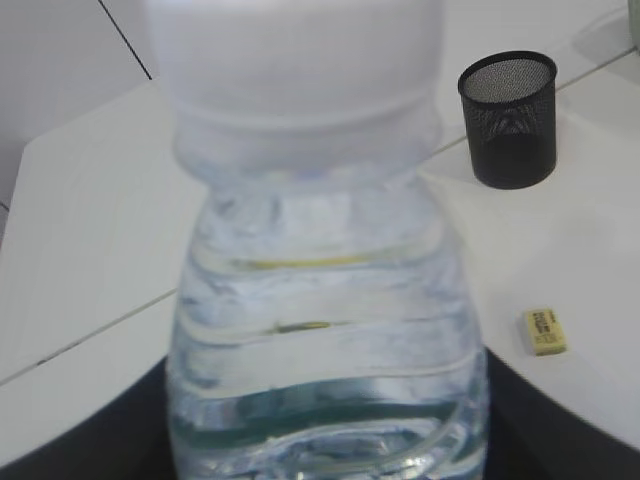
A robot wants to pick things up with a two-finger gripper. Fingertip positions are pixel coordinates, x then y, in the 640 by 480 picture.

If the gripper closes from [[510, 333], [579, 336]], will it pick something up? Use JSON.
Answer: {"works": true}

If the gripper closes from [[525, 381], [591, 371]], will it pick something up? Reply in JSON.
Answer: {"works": false, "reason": "misses"}

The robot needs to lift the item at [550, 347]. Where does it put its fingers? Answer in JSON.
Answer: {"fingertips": [[513, 338], [575, 330]]}

